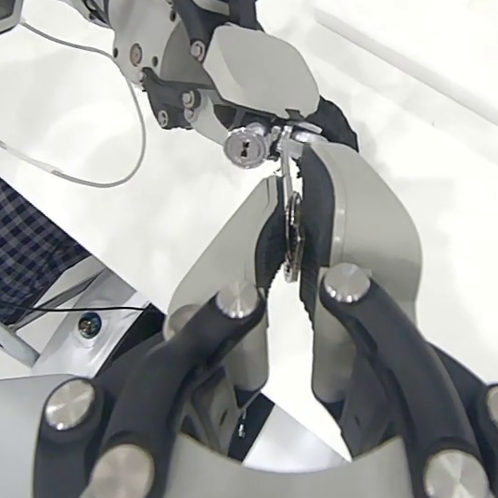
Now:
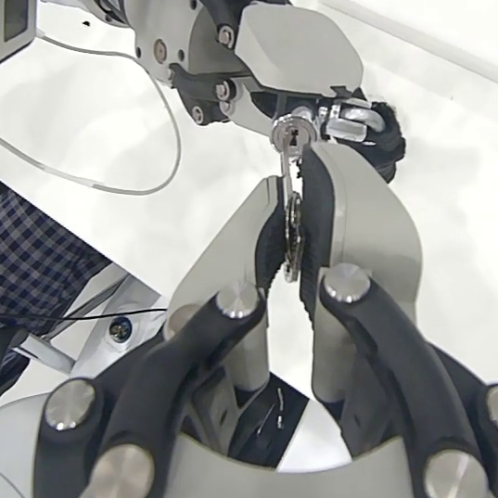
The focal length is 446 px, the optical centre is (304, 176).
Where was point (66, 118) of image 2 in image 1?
[58, 109]
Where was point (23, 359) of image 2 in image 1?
out of view
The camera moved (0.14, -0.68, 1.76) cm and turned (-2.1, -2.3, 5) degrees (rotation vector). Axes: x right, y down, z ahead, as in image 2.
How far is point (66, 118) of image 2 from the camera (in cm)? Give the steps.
Match in image 1: (58, 109)
Lens distortion: small
With the camera's turn undone = (58, 109) rotated by (2.1, 2.3, -5) degrees = (74, 114)
Disparity in x = 74 - 66 = 8 px, too small to triangulate
Estimated depth: about 55.1 cm
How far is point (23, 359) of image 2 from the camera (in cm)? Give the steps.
Match in image 1: out of view, so can't triangulate
Estimated depth: about 74.8 cm
